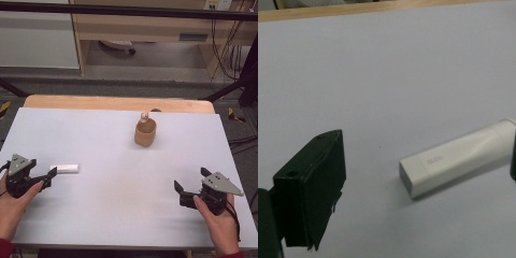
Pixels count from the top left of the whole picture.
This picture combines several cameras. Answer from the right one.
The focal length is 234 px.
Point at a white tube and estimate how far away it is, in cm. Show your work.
Pixel: (455, 156)
Opposite edges: (454, 140), (467, 173)
Size in the image = √((467 - 454)² + (173 - 140)²) = 35 px
True size ≈ 2.4 cm
Distance = focal length × true size / size in the image = 234 × 2.4 / 35 = 16.0 cm
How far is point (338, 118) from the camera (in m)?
0.195
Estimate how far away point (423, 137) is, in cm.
18.7
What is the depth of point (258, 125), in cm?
18.5
